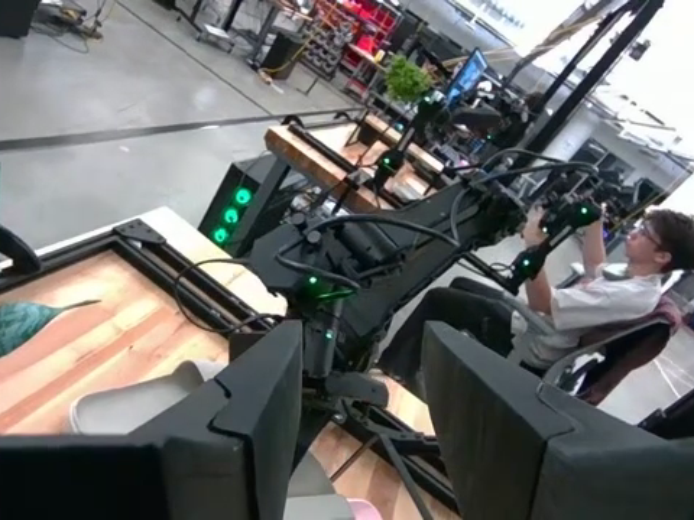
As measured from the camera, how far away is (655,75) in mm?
4455

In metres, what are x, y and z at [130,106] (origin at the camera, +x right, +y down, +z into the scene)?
(-1.572, -1.117, 3.329)

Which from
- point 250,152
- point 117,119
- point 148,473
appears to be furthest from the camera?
point 250,152

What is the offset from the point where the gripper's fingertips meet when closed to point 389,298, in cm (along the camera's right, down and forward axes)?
(3.8, 2.0, 37.6)

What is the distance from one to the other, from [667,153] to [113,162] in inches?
189.52

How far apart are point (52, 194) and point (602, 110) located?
4815 millimetres

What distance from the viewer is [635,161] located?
4687 millimetres

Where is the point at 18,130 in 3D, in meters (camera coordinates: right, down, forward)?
(-1.719, -0.675, 2.358)

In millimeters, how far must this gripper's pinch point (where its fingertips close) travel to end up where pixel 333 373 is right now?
340

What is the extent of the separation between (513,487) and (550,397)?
0.014 metres

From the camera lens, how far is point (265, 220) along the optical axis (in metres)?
2.015

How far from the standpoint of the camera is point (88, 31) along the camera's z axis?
388.0cm

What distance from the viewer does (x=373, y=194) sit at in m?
1.662

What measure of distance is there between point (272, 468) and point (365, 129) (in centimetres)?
222.2

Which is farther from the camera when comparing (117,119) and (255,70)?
(255,70)

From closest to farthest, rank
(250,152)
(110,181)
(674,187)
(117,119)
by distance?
(110,181), (117,119), (250,152), (674,187)

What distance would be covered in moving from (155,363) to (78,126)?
2.722 m

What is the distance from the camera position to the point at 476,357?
8.5 cm

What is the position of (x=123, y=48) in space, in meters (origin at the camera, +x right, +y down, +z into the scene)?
(-2.021, -1.912, 4.133)

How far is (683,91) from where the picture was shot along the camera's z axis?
4395 mm

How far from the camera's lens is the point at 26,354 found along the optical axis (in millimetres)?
489

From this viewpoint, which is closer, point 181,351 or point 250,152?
point 181,351

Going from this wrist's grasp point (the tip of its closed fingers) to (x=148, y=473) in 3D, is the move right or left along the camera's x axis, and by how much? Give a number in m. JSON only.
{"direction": "left", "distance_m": 0.020}

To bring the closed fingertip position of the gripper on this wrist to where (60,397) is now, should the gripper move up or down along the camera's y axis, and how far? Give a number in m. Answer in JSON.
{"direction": "down", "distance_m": 0.124}

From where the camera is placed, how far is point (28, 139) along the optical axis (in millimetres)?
2349

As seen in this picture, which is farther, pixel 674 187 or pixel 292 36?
pixel 292 36

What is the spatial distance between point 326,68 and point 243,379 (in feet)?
18.581
